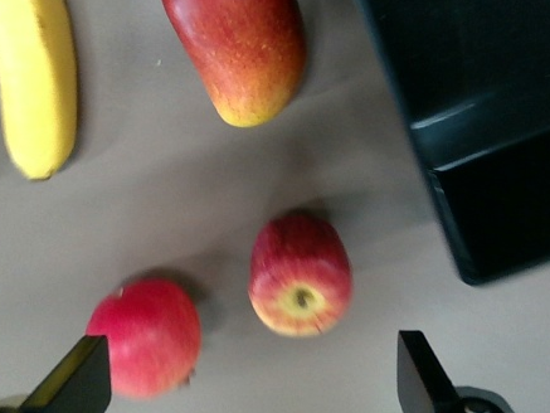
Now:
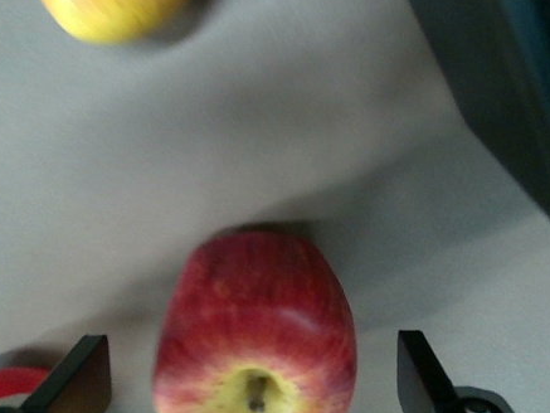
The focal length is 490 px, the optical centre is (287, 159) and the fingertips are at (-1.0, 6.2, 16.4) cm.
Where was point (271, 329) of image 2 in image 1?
[314, 270]
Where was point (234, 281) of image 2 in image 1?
[296, 245]
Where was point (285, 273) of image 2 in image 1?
[320, 242]
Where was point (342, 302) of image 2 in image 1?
[346, 257]
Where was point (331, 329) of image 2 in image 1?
[341, 270]
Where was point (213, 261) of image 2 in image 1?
[282, 233]
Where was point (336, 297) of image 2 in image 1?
[343, 255]
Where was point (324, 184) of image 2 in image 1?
[339, 191]
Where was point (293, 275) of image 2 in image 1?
[324, 243]
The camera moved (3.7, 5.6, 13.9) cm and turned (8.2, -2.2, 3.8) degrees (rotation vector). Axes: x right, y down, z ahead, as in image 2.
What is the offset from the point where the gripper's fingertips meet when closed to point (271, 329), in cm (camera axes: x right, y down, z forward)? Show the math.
Match in image 1: (314, 270)
Lens distortion: small
Without the rotation = (314, 270) rotated by (-8.2, 2.2, -3.8) degrees = (345, 344)
Shift in x = 345 - 271 = 74 px
Pixels from centre = 345 - 287 = 58 px
Depth = (focal length * move right - pixels from centre * move ahead) / shift = (490 * 3.7 - 58 * 13.9) / 74 = (1813 - 806.2) / 74 = 1006.8 / 74 = 13.6 cm
Right of the camera = (x - centre x) * depth / focal length = (271 - 287) * 13.6 / 490 = -0.4 cm
Down from the camera = (y - centre y) * depth / focal length = (329 - 159) * 13.6 / 490 = 4.7 cm
From the fingertips = (right, down, depth) - fingertips = (-0.4, 4.7, 13.6) - (-1.0, 6.2, 16.4) = (0.6, -1.5, -2.8) cm
Would closing now pinch that exact spot? maybe
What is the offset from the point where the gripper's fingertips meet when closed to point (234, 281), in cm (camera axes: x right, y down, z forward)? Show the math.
Match in image 1: (296, 245)
Lens distortion: small
Without the rotation = (296, 245) rotated by (-8.2, 2.2, -3.8) degrees = (324, 318)
Shift in x = 324 - 234 = 90 px
Pixels from centre = 324 - 287 = 37 px
Depth = (focal length * move right - pixels from centre * move ahead) / shift = (490 * 3.7 - 37 * 13.9) / 90 = (1813 - 514.3) / 90 = 1298.7 / 90 = 14.4 cm
Right of the camera = (x - centre x) * depth / focal length = (234 - 287) * 14.4 / 490 = -1.6 cm
Down from the camera = (y - centre y) * depth / focal length = (281 - 159) * 14.4 / 490 = 3.6 cm
From the fingertips = (right, down, depth) - fingertips = (-1.6, 3.6, 14.4) - (-1.0, 6.2, 16.4) = (-0.6, -2.6, -2.0) cm
Would closing now pinch that exact spot? no
